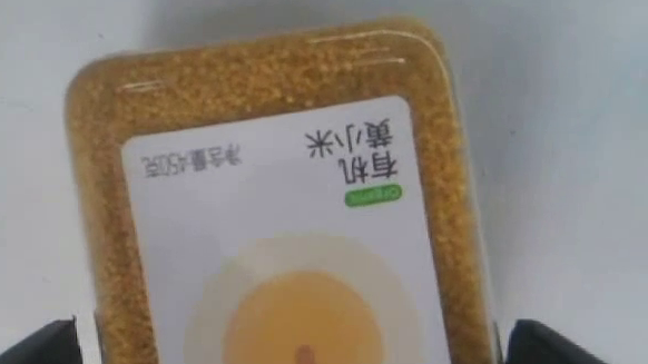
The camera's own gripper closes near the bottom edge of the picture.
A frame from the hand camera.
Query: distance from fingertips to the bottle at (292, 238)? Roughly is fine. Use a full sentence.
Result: The gap from the gripper tips to the bottle at (292, 238) is around 0.03 metres.
